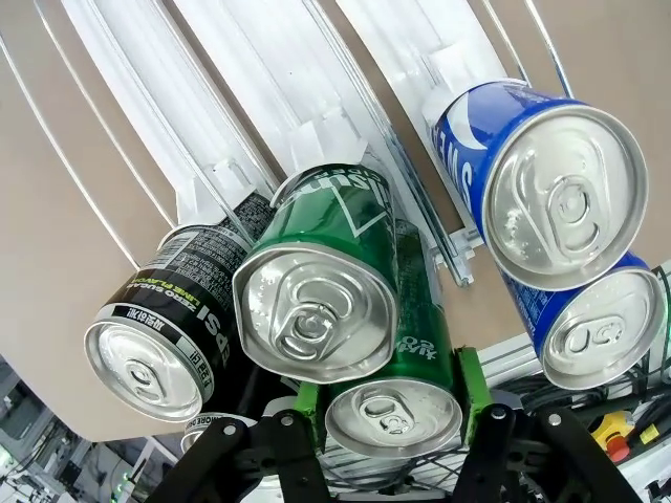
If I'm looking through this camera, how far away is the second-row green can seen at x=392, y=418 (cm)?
Close to 12.0 centimeters.

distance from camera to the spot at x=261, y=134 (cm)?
The depth is 21.8 centimeters.

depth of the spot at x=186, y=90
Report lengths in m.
It's about 0.209 meters away.

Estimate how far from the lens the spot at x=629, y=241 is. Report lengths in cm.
8.4 centimeters from the camera.

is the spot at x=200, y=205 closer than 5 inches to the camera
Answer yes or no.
no

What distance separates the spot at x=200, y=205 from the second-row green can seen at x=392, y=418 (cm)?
My estimate is 14.1 centimeters.

